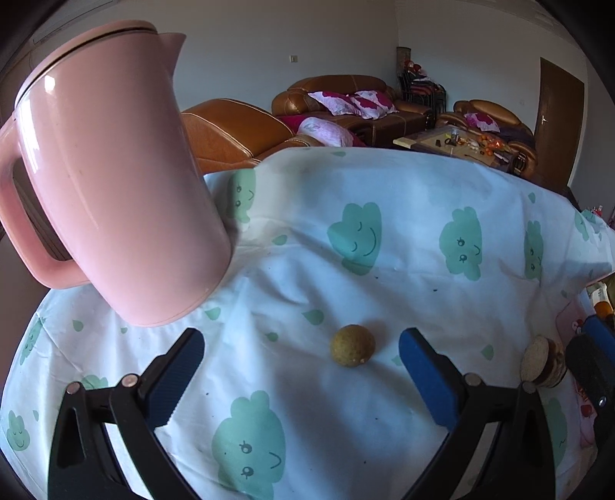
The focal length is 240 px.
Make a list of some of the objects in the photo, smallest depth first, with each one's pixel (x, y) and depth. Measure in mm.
- small brown round fruit: [353, 345], 117 mm
- brown leather sofa: [223, 134], 825 mm
- pink white pillow: [326, 135], 1023 mm
- pink white pillow: [338, 104], 1781 mm
- pink white pillow: [368, 109], 1962 mm
- brown leather sofa: [412, 118], 2169 mm
- pink white pillow: [381, 98], 2188 mm

